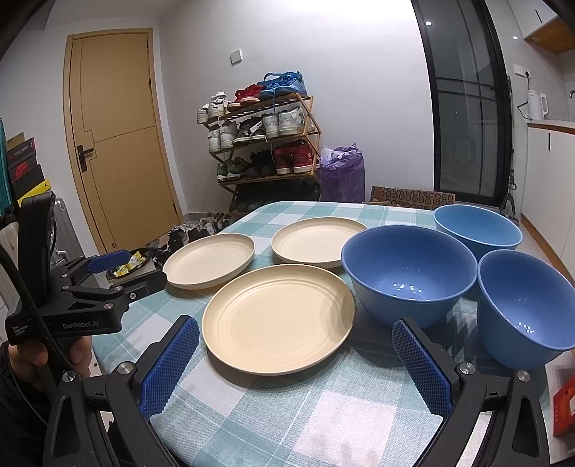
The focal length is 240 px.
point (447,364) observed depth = 0.06 meters
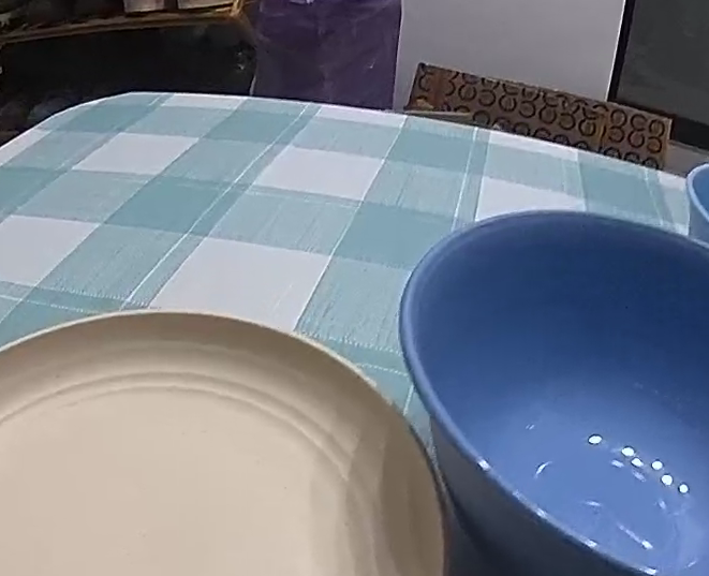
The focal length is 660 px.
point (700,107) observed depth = 1.72 meters
